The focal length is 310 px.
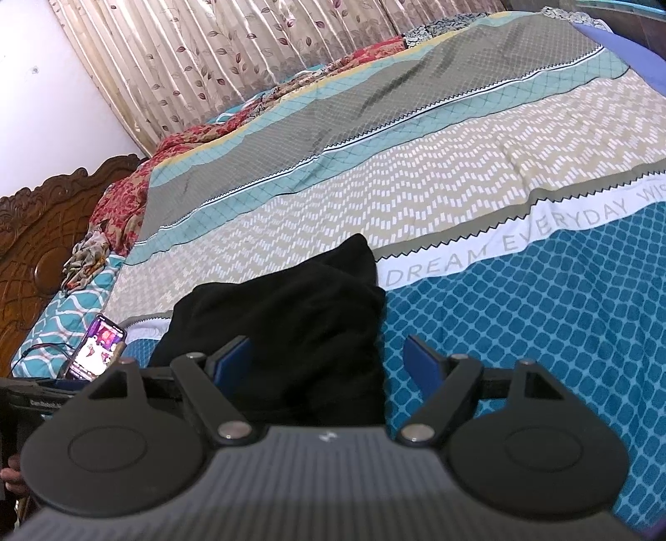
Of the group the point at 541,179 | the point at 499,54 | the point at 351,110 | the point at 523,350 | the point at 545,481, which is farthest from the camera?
the point at 351,110

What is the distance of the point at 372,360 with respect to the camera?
0.201m

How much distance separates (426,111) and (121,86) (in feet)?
5.449

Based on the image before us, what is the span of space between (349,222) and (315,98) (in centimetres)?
51.7

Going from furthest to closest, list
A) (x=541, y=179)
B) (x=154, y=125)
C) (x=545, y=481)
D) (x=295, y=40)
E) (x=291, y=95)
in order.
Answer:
(x=154, y=125), (x=295, y=40), (x=291, y=95), (x=541, y=179), (x=545, y=481)

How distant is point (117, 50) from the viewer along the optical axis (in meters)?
1.076

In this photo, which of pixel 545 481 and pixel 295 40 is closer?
pixel 545 481

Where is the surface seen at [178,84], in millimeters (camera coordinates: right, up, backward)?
(-758, 941, -1247)

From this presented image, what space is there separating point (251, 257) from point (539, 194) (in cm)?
40.8

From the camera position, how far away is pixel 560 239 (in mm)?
193

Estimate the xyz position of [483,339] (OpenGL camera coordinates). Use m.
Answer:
(0.105, -0.047, -0.186)

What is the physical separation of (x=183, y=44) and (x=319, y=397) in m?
1.640

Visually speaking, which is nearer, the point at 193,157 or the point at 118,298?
the point at 118,298

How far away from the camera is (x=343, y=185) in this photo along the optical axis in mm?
506

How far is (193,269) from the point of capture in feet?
1.860

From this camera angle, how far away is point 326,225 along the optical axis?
1.411 ft

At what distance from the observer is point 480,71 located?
1.528 ft

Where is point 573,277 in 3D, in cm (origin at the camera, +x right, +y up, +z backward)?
(17.4, -0.6, -16.9)

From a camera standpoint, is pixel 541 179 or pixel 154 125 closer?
pixel 541 179

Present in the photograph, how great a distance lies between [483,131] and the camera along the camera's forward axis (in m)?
0.392

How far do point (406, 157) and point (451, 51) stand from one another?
34.2 cm

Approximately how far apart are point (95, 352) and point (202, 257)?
0.298 metres

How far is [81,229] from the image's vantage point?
105.1 centimetres
